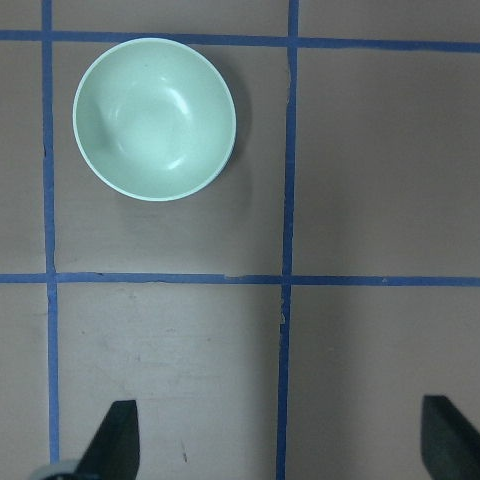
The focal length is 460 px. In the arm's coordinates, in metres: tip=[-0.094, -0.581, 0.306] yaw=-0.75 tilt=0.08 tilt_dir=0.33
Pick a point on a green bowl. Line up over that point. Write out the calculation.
Green bowl: pixel (154, 112)
Spot straight below the gripper: (244, 282)
Error right in the image ≈ -0.084 m
Error up in the image ≈ 0.171 m
Image right, in the arm's axes = (cos(yaw), sin(yaw)) = (cos(-0.75), sin(-0.75)) = (0.732, -0.682)
Image up, in the arm's axes = (-sin(yaw), cos(yaw)) = (0.682, 0.732)
Move = error right · image right + error up · image up = -0.084 · (0.732, -0.682) + 0.171 · (0.682, 0.732) = (0.055, 0.182) m
Target = tip + move = (-0.094, -0.581) + (0.055, 0.182) = (-0.039, -0.399) m
Distance to move = √(0.055² + 0.182²) = 0.190 m
Already lined up (within 0.02 m)? 0.190 ≥ 0.02, so no
